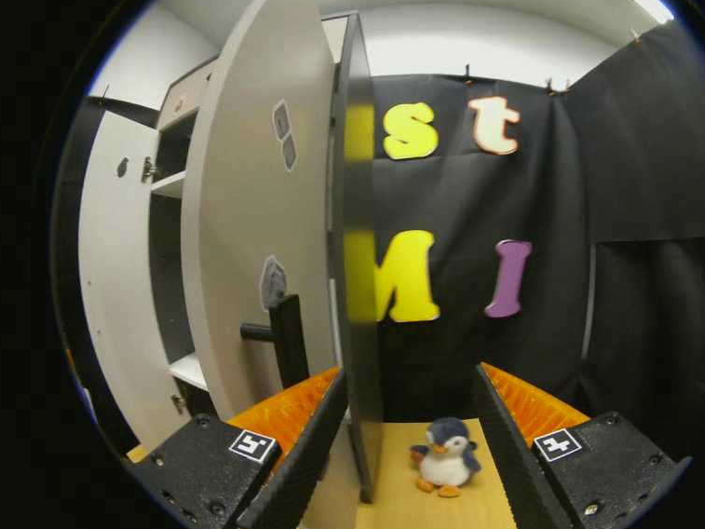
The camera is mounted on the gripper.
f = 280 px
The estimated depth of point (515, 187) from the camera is 77 centimeters.
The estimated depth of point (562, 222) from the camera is 74 centimeters.
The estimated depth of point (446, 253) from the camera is 84 centimeters.
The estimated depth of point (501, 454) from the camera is 7 centimeters.
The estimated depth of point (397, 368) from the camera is 90 centimeters.
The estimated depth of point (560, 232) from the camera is 75 centimeters.
